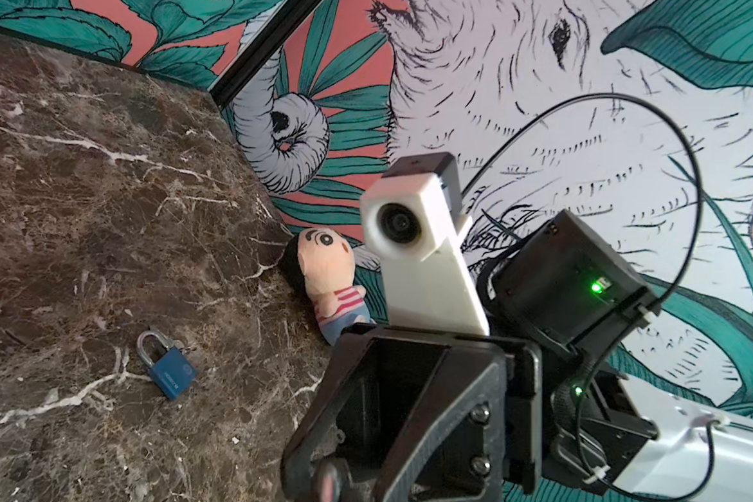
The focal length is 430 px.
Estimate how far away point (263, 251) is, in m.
0.645
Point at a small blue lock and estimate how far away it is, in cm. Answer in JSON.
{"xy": [173, 373], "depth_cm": 40.1}
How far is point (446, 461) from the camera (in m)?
0.185
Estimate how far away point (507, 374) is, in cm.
19.4
